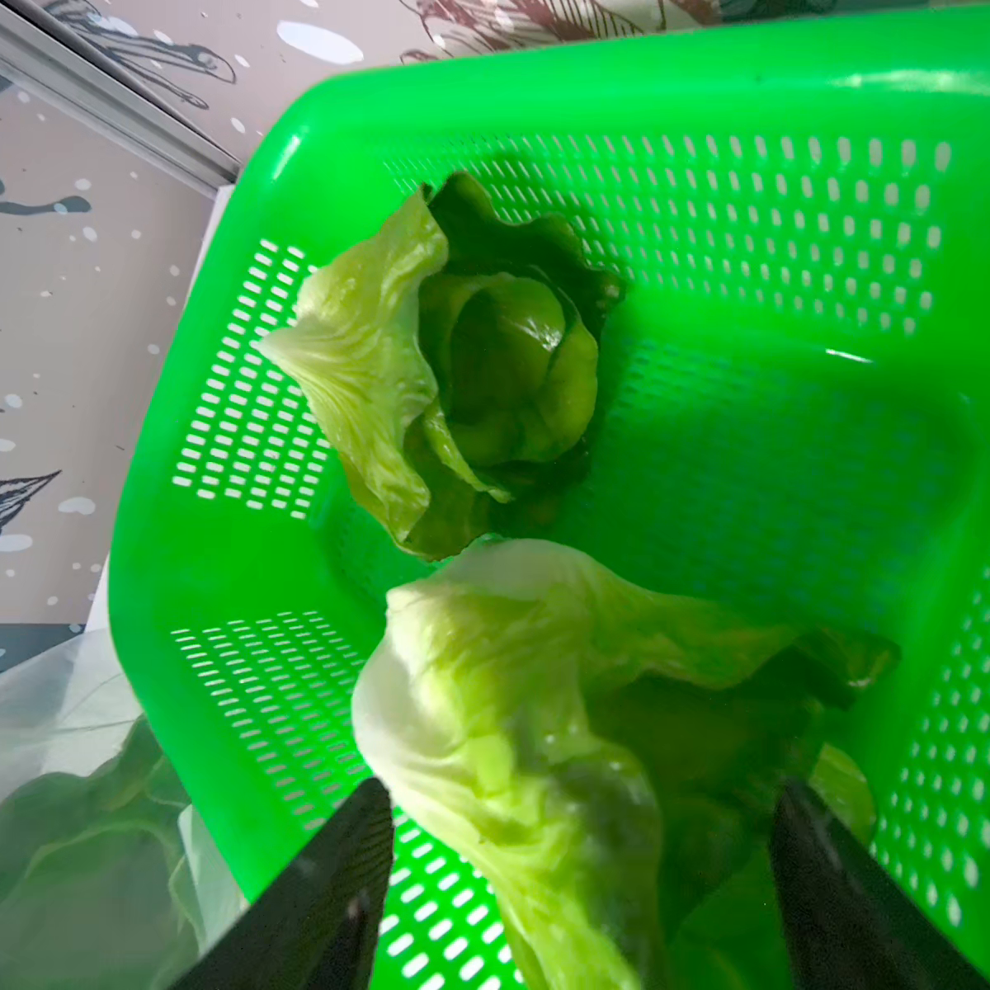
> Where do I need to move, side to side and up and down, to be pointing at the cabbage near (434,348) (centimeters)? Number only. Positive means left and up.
+4.8, +4.6
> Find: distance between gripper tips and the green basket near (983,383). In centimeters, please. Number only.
15.8
